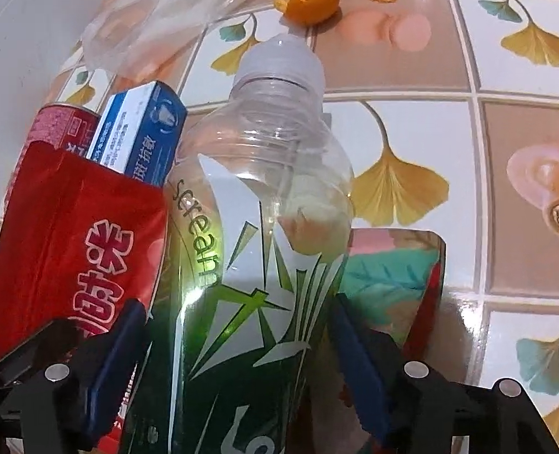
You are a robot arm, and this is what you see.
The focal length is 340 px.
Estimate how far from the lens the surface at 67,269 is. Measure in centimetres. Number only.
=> 13.4
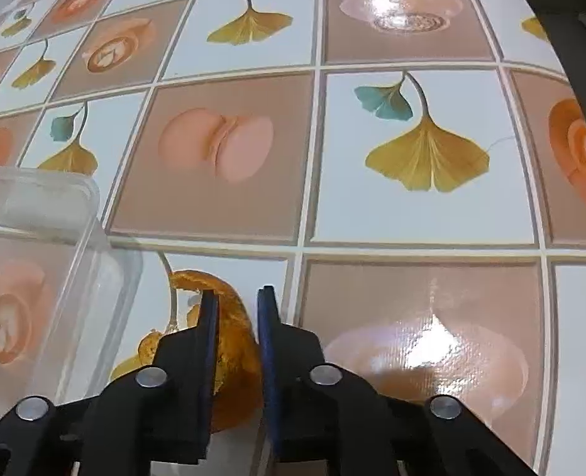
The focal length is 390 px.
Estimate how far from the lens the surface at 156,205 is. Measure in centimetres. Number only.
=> 17.2
